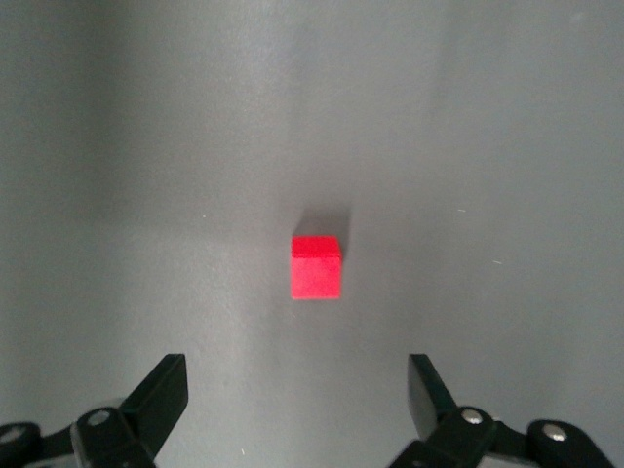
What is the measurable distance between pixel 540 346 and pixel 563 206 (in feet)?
0.431

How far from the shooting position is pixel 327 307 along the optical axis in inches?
12.38

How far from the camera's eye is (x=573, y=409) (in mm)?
366

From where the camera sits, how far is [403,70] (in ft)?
0.873

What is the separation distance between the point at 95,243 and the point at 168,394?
19.5 centimetres

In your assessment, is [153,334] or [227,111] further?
[153,334]

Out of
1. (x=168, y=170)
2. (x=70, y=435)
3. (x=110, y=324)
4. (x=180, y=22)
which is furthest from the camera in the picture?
(x=110, y=324)

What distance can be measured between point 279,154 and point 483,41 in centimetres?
16.5

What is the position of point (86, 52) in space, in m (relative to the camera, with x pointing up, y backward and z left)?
(0.121, -0.246, 0.151)

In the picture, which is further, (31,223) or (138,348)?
(138,348)

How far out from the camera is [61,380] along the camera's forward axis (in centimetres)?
31.4

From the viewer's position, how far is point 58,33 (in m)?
0.242

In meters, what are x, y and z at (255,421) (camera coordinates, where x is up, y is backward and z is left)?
(-0.170, -0.342, 0.053)

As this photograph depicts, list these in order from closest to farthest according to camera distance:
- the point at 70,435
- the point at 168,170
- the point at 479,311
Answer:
the point at 70,435 → the point at 168,170 → the point at 479,311

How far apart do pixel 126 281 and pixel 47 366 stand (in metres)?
0.104

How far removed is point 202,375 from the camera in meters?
0.323

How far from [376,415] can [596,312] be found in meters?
0.220

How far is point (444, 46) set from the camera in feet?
0.863

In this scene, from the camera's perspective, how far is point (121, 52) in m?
0.248

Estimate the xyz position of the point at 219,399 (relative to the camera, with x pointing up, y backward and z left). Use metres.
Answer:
(-0.145, -0.332, 0.084)

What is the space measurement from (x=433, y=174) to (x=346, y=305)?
12.7 centimetres

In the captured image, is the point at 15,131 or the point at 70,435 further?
the point at 15,131

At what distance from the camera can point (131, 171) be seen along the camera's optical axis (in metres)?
0.271
